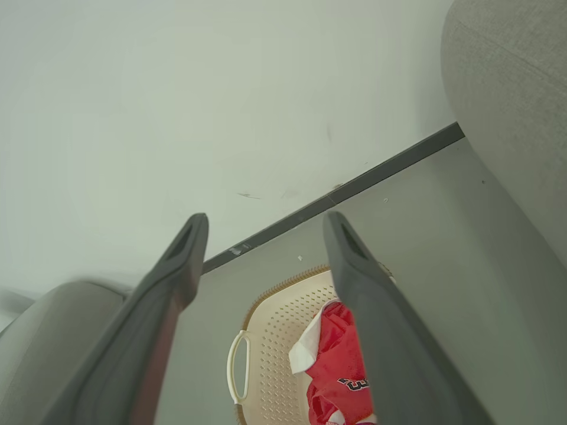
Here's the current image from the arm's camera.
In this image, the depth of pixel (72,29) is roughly 17 in.
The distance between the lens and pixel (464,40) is 12 in.
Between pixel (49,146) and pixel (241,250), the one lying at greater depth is pixel (241,250).
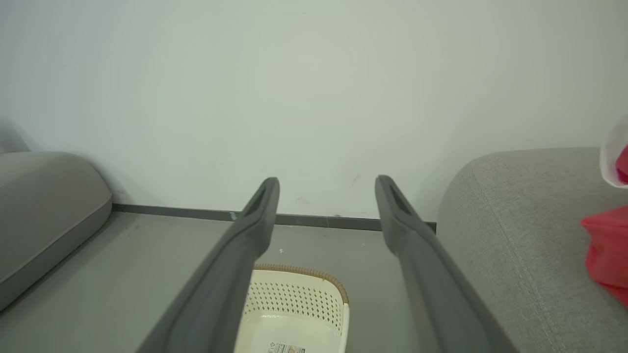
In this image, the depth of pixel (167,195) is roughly 36 in.
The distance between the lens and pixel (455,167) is 22 in.
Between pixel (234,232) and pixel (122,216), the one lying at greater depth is pixel (122,216).
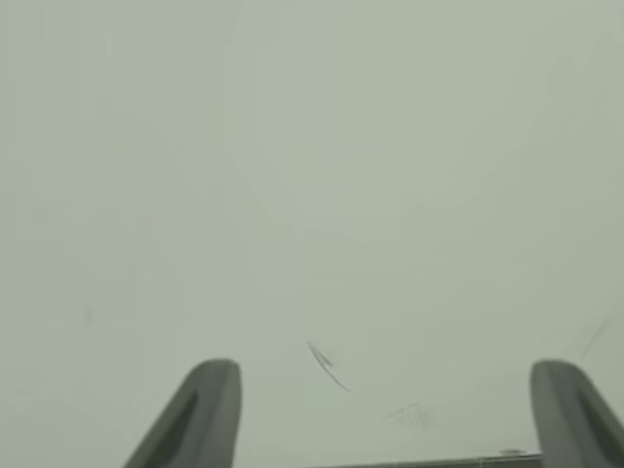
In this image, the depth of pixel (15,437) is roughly 28 in.
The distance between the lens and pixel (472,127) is 22 in.
